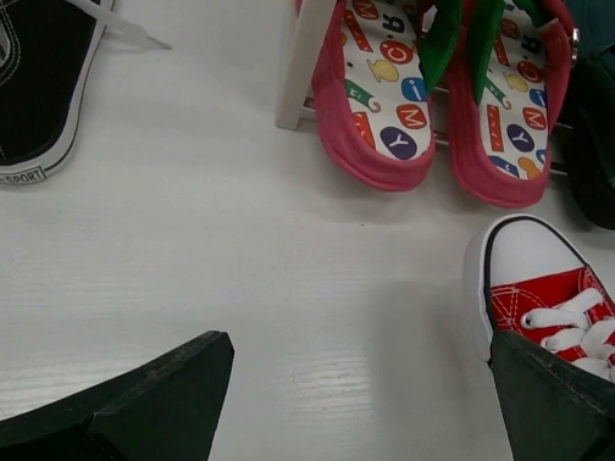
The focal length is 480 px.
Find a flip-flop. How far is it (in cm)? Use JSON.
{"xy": [507, 85], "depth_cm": 38.9}
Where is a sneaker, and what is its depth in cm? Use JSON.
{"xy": [43, 32], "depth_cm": 28.2}
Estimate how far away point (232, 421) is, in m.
0.291
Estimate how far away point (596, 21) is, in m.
0.440
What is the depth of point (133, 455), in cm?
9.2
